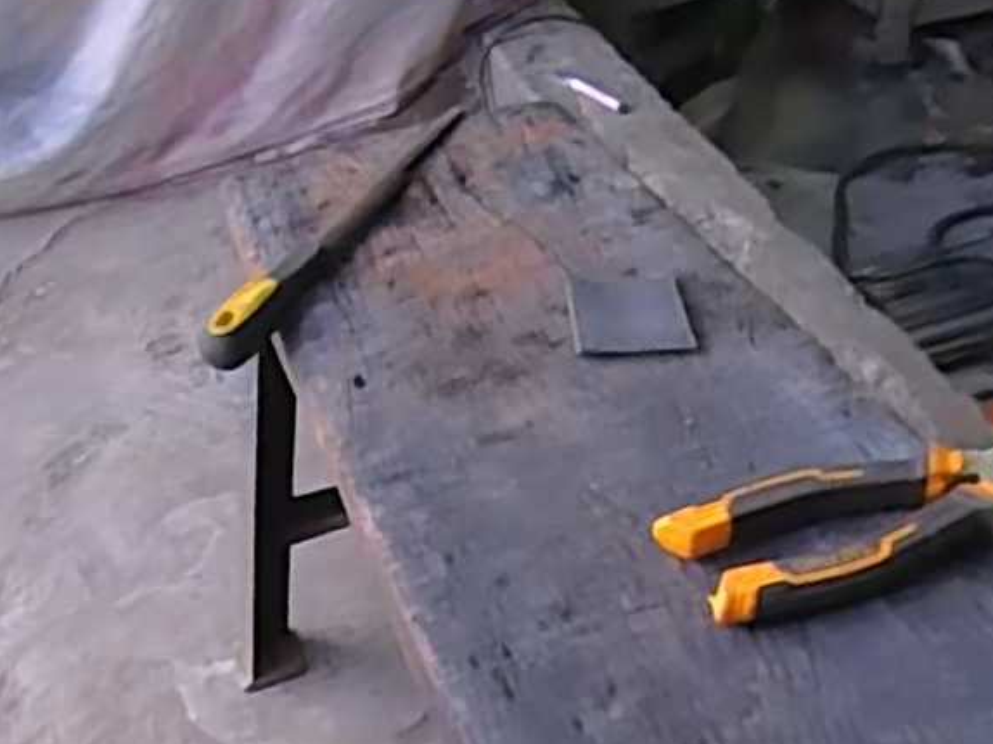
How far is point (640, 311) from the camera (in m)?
0.654
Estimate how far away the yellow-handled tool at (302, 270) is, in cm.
75.3
